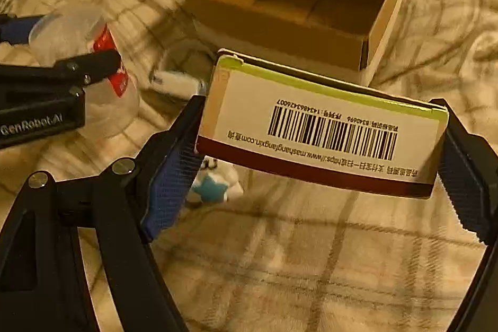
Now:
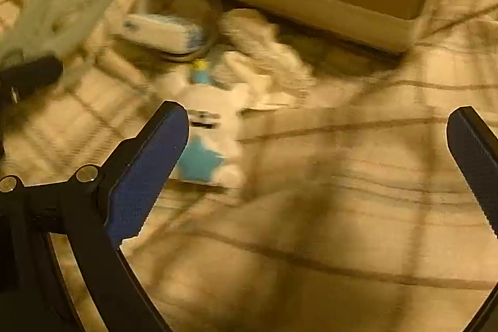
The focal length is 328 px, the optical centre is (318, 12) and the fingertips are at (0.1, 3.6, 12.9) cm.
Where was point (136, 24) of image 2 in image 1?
[161, 78]
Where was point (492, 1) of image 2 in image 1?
[429, 56]
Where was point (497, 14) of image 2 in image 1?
[434, 65]
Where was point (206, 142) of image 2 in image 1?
[212, 177]
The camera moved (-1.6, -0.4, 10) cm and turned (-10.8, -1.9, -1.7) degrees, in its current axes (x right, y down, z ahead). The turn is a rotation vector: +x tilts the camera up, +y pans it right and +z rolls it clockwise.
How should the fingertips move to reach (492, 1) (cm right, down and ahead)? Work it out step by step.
Match in image 1: (429, 56)
Lens distortion: too large to triangulate
Estimated depth ≈ 26.7 cm
Right of the camera ≈ 15.7 cm
Down from the camera ≈ -1.0 cm
From the fingertips = (right, down, depth) − fingertips = (15.7, -1.0, 26.7) − (0.1, 3.6, 12.9) = (15.6, -4.6, 13.8) cm
If I closed now, would that point be between the fingertips? no
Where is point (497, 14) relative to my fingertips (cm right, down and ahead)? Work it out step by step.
Match in image 1: (434, 65)
Lens distortion: too large to triangulate
Estimated depth ≈ 25.9 cm
Right of the camera ≈ 15.8 cm
Down from the camera ≈ 0.1 cm
From the fingertips = (right, down, depth) − fingertips = (15.8, 0.1, 25.9) − (0.1, 3.6, 12.9) = (15.7, -3.5, 13.0) cm
If I closed now, would that point be between the fingertips? no
